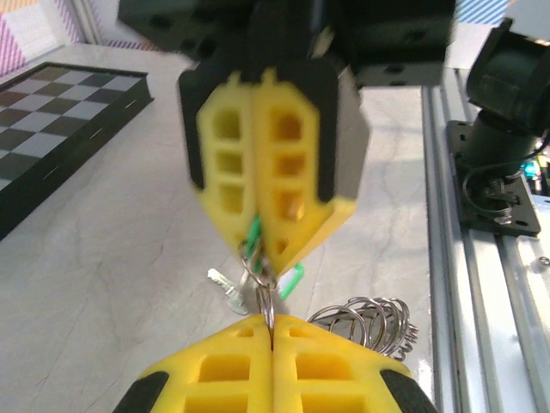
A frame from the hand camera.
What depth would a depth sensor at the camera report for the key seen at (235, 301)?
about 271 mm

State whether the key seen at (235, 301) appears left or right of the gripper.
left

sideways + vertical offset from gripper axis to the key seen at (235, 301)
left 28 mm, then down 114 mm

